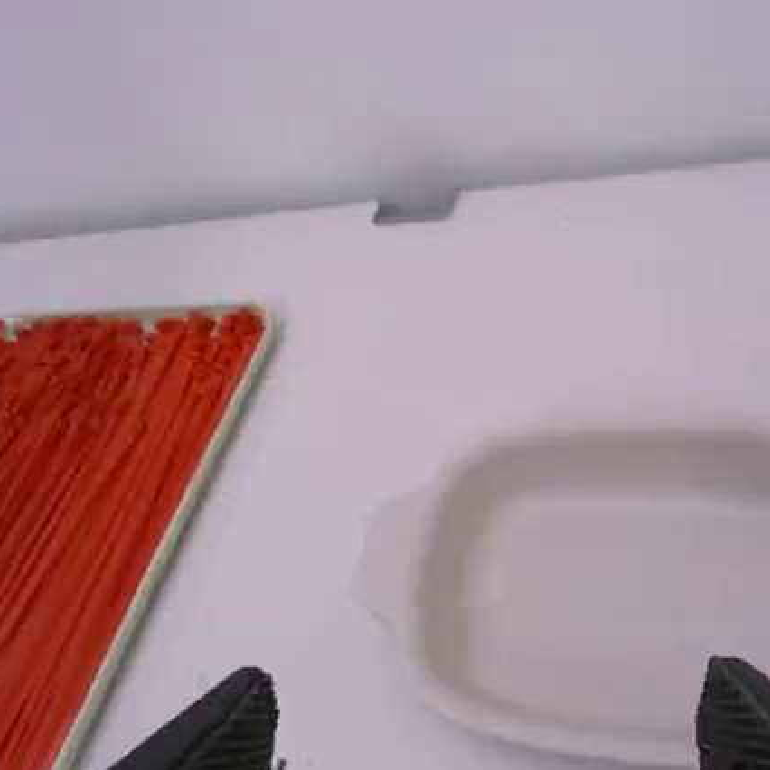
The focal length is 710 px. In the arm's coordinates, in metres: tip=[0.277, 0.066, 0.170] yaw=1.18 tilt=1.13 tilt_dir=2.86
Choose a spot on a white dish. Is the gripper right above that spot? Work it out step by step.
White dish: pixel (664, 588)
Where the gripper would land: below the image
Error right in the image ~ 0.028 m
Error up in the image ~ 0.112 m
Image right, in the arm's axes = (cos(yaw), sin(yaw)) = (cos(1.18), sin(1.18)) = (0.381, 0.925)
Image up, in the arm's axes = (-sin(yaw), cos(yaw)) = (-0.925, 0.381)
Move = error right * image right + error up * image up = 0.028 * (0.381, 0.925) + 0.112 * (-0.925, 0.381) = (-0.093, 0.069) m
Target = tip + move = (0.277, 0.066) + (-0.093, 0.069) = (0.184, 0.135) m
Length of the move = sqrt((-0.093)**2 + 0.069**2) = 0.116 m
Lined up (within 0.02 m)? 0.116 >= 0.02, so no
